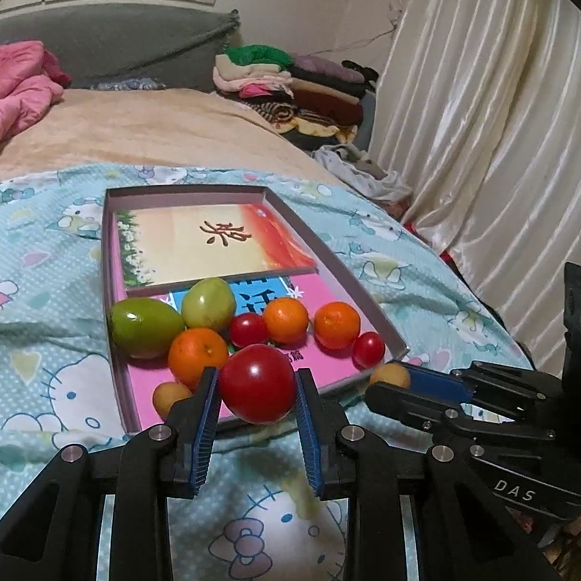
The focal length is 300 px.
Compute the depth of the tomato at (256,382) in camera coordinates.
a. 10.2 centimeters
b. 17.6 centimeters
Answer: a
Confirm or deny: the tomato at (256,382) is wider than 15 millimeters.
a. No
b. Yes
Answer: b
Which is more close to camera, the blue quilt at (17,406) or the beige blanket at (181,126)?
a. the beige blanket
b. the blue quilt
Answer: b
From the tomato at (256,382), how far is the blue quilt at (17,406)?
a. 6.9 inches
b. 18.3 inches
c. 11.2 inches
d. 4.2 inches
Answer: a
